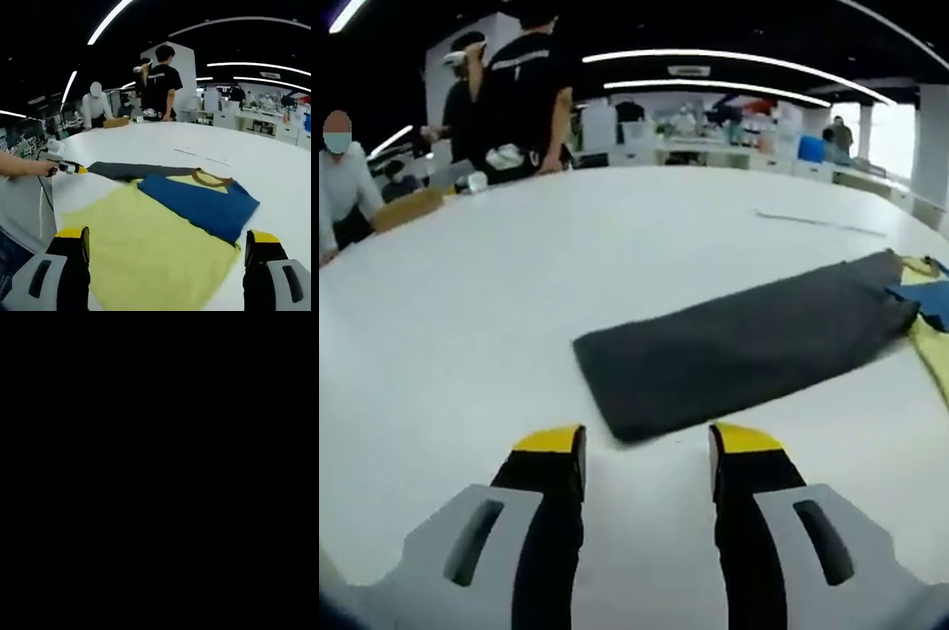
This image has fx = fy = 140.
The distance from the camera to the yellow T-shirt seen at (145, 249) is 21 cm.
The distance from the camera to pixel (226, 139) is 77 cm.
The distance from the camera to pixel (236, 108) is 210 cm.
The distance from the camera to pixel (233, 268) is 14 cm.
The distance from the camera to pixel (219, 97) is 227 cm.
